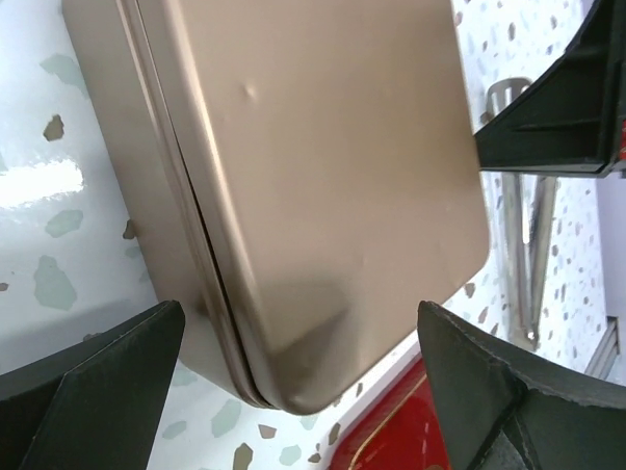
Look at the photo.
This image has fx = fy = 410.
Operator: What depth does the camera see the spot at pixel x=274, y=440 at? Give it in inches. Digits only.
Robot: 8.8
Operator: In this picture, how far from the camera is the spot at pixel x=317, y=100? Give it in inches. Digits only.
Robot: 5.9
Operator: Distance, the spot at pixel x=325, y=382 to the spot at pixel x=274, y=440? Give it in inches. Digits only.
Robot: 3.8
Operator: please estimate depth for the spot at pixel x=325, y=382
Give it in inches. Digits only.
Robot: 5.9
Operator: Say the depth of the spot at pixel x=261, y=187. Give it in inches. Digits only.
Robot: 5.2
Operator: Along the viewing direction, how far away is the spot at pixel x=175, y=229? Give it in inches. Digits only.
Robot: 5.7
